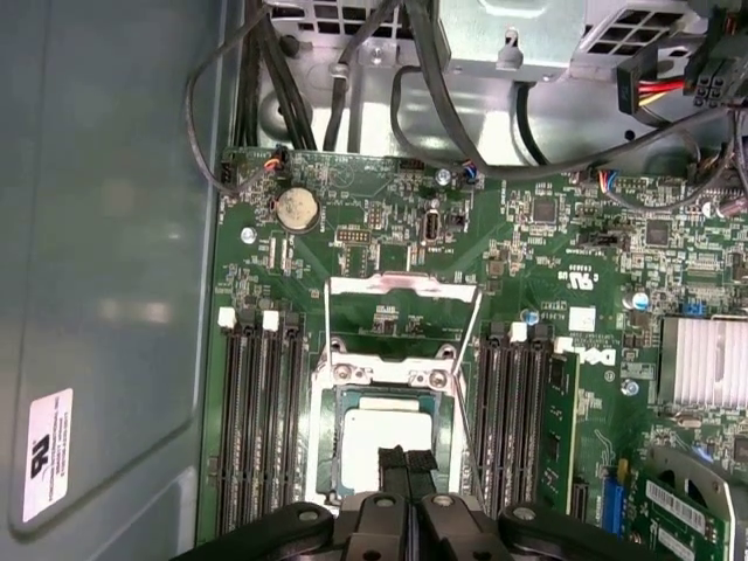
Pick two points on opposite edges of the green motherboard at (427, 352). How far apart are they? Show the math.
True size ≈ 22.5 cm
Edge pixels: (210, 345), (659, 360)
Size in the image = sqrt((659 - 210)^2 + (360 - 345)^2) = 449 px
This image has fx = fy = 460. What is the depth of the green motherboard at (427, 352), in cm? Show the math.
Depth = focal length * true size / size in the image = 460 * 22.5 / 449 = 23.1 cm
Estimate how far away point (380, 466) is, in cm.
14.2
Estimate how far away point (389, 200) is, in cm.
23.0
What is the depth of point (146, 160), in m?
0.16
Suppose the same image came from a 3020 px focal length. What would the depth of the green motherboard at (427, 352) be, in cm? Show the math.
Depth = focal length * true size / size in the image = 3020 * 22.5 / 449 = 151.3 cm
